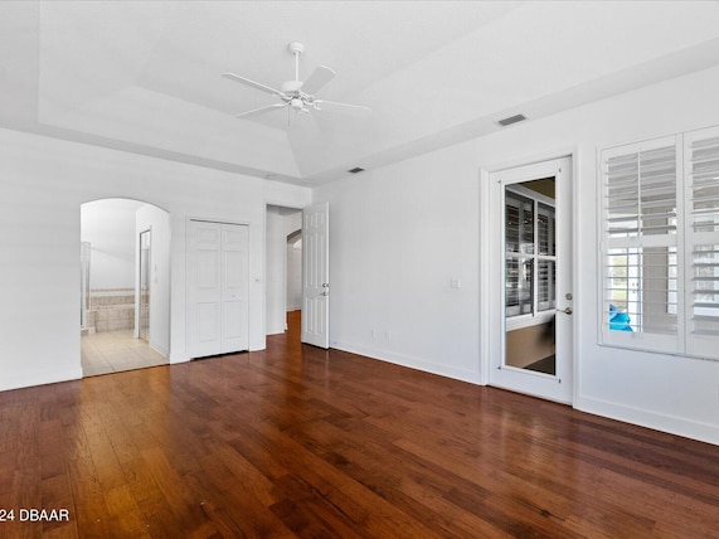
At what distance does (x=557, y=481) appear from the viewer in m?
2.32

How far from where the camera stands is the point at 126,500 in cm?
221

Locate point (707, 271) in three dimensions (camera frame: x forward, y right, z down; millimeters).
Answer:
(2873, 2750, 14)

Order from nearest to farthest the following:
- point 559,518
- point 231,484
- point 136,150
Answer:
point 559,518
point 231,484
point 136,150

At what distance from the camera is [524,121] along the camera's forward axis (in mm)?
3886

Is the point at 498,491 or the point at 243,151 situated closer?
the point at 498,491

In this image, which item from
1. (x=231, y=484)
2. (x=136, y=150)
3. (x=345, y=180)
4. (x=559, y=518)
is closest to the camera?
(x=559, y=518)

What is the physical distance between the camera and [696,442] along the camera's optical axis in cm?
283

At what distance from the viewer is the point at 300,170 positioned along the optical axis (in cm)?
615

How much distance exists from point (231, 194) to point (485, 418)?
4860 mm

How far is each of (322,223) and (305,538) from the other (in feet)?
16.1

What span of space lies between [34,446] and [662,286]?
5162mm

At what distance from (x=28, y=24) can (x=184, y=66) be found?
1206 millimetres

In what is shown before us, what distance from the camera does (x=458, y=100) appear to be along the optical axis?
3.81 m

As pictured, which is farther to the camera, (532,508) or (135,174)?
(135,174)

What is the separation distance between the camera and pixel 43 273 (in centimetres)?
452

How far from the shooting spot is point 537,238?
157 inches

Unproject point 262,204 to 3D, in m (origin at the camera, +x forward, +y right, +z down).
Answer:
(6.37, -1.62, -1.09)

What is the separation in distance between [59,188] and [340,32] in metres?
3.86

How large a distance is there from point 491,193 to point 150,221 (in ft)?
19.0

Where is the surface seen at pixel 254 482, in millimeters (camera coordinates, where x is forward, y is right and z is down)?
(2359, -648, 1330)

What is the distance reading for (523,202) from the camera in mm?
4106
